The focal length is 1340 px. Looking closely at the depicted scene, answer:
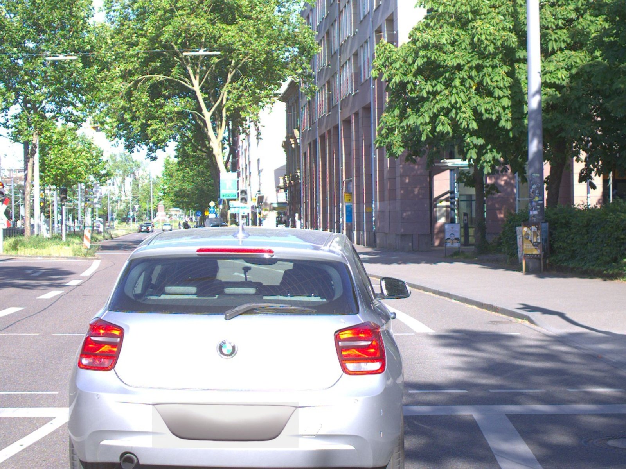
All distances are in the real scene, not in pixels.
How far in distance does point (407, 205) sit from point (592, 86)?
26.7 meters

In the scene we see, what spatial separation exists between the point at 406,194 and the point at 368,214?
1316 cm

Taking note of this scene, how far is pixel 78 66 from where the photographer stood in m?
58.2

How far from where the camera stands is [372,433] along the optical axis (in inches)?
251

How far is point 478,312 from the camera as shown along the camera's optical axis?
22.2 meters

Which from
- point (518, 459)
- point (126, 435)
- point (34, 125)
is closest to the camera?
point (126, 435)

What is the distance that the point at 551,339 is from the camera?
17.1m

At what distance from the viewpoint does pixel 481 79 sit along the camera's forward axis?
116 ft

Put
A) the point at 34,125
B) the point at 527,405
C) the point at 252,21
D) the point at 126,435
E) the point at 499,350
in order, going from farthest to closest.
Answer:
the point at 252,21 > the point at 34,125 > the point at 499,350 > the point at 527,405 > the point at 126,435

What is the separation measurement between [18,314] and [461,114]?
19.6 meters

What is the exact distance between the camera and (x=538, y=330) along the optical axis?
18471mm

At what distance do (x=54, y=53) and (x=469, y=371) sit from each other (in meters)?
49.7

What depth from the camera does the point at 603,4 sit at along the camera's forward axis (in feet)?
118

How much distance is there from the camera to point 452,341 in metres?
16.7

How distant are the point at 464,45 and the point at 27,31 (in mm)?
27621

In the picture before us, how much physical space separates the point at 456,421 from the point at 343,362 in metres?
3.68

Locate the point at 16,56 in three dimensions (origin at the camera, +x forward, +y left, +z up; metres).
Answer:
(57.20, 12.70, 7.59)

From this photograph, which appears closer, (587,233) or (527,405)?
(527,405)

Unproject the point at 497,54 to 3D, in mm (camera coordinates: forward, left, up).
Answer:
(37363, -5128, 4998)

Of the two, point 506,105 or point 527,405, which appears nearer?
point 527,405

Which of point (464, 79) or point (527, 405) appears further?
point (464, 79)

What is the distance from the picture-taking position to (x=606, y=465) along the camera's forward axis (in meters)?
8.21

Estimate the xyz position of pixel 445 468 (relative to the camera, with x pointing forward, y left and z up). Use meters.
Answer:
(8.10, -0.80, -1.40)
